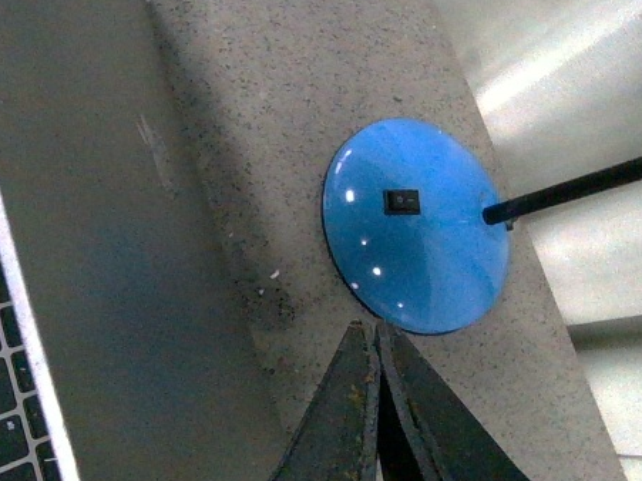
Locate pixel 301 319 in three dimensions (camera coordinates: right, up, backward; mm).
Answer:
(-11, -43, -312)

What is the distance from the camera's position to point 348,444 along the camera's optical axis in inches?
2.78

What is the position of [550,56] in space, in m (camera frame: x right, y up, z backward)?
(0.155, 0.125, -0.380)

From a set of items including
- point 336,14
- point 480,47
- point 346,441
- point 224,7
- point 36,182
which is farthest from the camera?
point 480,47

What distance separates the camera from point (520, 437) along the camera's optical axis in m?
0.369

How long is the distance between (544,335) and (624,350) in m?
0.062

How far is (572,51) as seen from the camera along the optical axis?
361 mm

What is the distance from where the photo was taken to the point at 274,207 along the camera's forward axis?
323 millimetres

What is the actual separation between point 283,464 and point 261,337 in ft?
0.763

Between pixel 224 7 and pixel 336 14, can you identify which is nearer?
pixel 224 7

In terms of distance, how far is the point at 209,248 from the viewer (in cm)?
25.9

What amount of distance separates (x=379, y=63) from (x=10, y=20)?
325 mm

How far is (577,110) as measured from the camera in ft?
1.255

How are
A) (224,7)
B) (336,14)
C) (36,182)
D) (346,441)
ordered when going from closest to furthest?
(346,441) → (36,182) → (224,7) → (336,14)

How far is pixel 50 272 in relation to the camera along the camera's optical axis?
8.7 centimetres

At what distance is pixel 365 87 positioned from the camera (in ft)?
1.261

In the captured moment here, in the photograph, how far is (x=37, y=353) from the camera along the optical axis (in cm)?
7.7

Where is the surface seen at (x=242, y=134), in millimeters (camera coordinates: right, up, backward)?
(-45, 62, -325)

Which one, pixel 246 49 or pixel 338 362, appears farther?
pixel 246 49

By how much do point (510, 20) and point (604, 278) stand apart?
22.5 centimetres

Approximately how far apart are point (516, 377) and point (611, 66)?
209mm

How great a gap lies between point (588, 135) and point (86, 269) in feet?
1.233

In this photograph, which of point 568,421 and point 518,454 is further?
point 568,421
